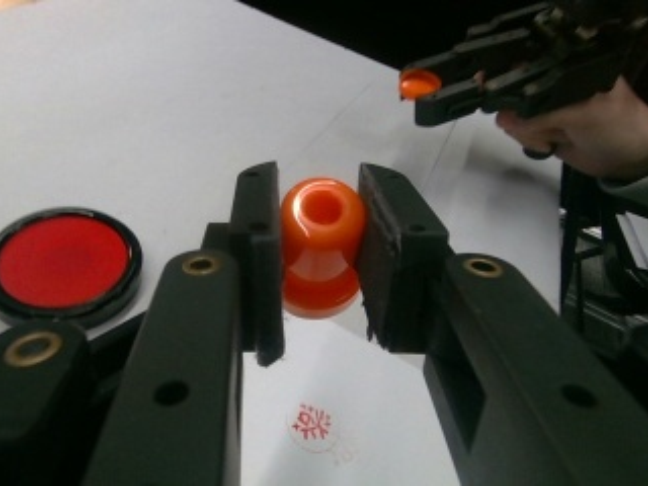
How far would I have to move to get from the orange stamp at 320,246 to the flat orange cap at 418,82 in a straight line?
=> 240 millimetres
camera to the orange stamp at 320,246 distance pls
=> 92 millimetres
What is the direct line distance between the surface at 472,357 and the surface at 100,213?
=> 206 millimetres
